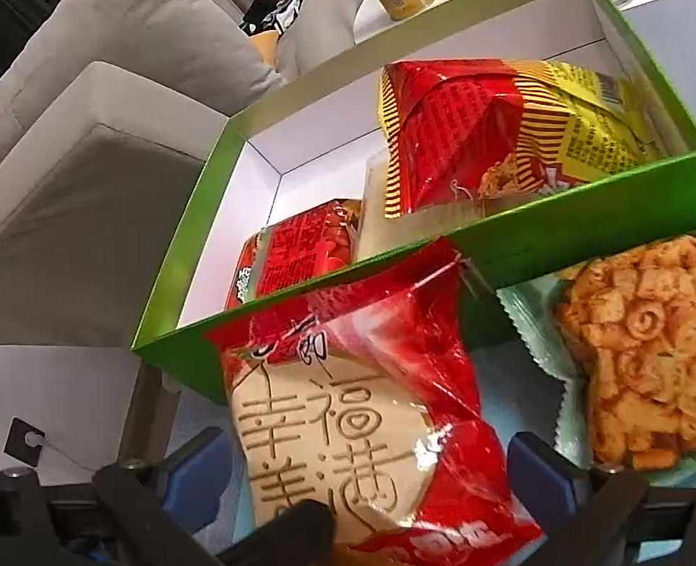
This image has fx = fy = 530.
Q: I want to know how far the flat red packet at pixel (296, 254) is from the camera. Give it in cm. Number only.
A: 29.6
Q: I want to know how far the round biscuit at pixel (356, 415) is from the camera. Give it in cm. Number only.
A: 17.7
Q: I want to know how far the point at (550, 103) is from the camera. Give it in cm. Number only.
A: 19.4
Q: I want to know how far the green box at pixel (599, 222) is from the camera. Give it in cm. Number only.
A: 15.9
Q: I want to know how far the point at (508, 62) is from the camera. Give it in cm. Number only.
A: 22.1
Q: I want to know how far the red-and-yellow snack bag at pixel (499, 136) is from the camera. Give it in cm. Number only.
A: 20.5
